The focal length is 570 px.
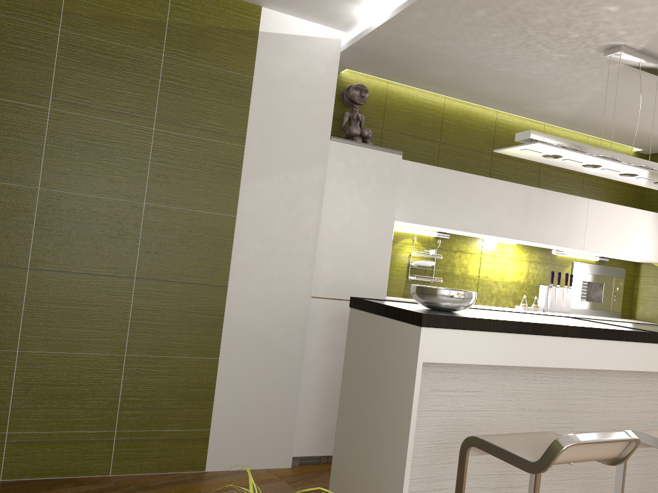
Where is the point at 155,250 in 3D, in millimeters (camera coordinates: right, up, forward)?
(-962, -20, 3164)

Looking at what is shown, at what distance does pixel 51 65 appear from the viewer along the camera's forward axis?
2.93 meters

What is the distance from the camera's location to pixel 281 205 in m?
3.46

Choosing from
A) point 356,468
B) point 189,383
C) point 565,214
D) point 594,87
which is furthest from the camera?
point 565,214

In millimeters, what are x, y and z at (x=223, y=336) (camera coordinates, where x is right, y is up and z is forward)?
(-618, -528, 3334)

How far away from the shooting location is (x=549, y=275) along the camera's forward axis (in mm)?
4978

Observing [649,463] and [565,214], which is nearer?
[649,463]

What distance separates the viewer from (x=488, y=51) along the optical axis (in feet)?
11.2

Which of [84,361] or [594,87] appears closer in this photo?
[84,361]

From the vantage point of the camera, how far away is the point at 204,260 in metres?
3.28

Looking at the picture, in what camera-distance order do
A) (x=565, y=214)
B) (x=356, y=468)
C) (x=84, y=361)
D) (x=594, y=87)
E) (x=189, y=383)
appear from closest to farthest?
(x=356, y=468) → (x=84, y=361) → (x=189, y=383) → (x=594, y=87) → (x=565, y=214)

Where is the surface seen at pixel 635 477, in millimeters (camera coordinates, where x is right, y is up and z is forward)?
(1686, -1269, 3130)

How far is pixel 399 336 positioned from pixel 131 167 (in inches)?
68.2

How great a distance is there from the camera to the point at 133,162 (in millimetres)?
3106

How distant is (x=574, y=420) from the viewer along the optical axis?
293 centimetres

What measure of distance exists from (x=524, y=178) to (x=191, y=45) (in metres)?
2.97

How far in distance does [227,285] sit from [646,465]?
256 cm

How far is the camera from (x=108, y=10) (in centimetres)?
303

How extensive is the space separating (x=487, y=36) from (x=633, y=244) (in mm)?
2693

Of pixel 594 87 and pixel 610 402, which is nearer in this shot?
pixel 610 402

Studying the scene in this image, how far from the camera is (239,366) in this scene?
3377mm

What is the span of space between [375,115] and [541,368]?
7.33ft

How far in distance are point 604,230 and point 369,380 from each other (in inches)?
123
